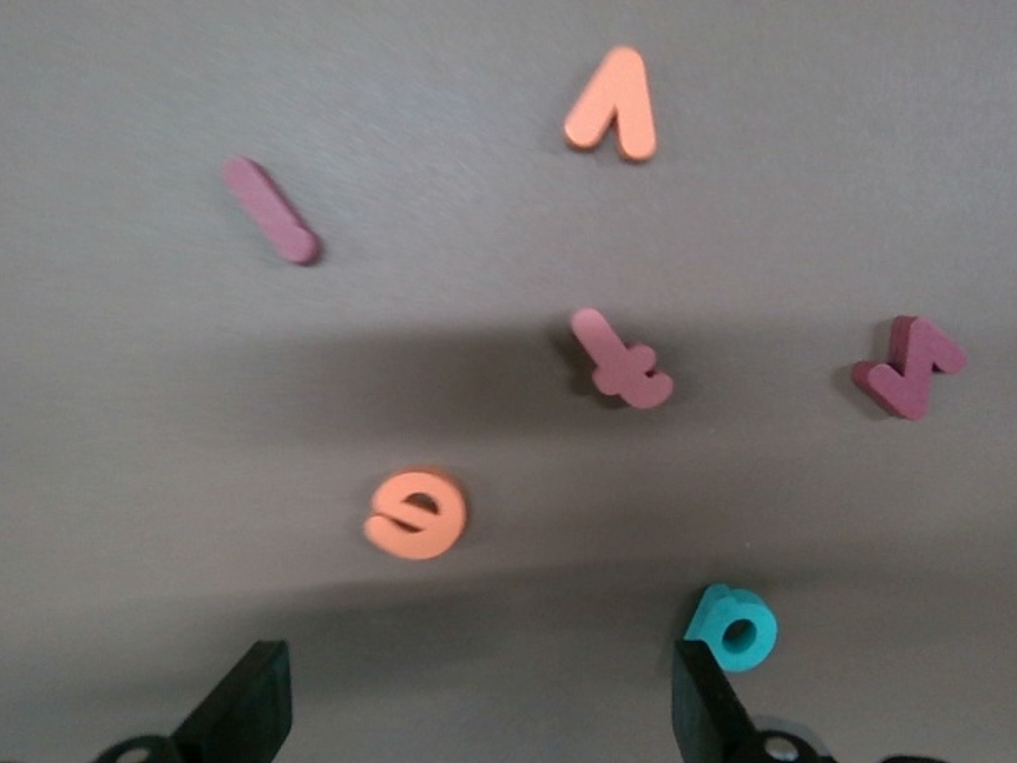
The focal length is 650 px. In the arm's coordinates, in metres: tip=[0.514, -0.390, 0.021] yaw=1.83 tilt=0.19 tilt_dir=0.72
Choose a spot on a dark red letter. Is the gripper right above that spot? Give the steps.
Dark red letter: at (909, 365)
Spot straight below the gripper: (480, 596)
Offset right in the picture ≈ 0.122 m
Offset up in the picture ≈ 0.065 m
Picture right, in the arm's axes = (cos(yaw), sin(yaw)) = (cos(1.83), sin(1.83)) = (-0.256, 0.967)
Picture up, in the arm's axes = (-sin(yaw), cos(yaw)) = (-0.967, -0.256)
Move = offset right × picture right + offset up × picture up = 0.122 × (-0.256, 0.967) + 0.065 × (-0.967, -0.256) = (-0.094, 0.101) m
Goal = tip + move = (0.514, -0.390) + (-0.094, 0.101) = (0.420, -0.289) m
Distance to move = √((-0.094)² + 0.101²) = 0.138 m
Lined up (within 0.02 m)? 0.138 ≥ 0.02, so no
